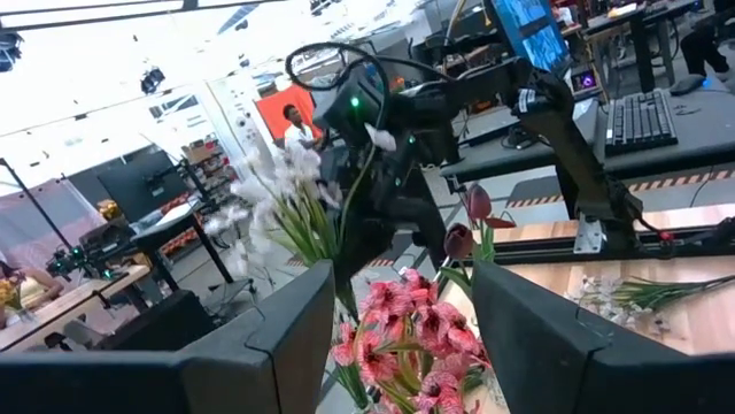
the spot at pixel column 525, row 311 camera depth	7.5cm
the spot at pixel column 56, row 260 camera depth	286.1cm
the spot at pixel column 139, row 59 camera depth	462.3cm
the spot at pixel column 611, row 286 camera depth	63.5cm
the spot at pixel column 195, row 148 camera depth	514.7cm
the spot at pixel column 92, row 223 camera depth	332.2cm
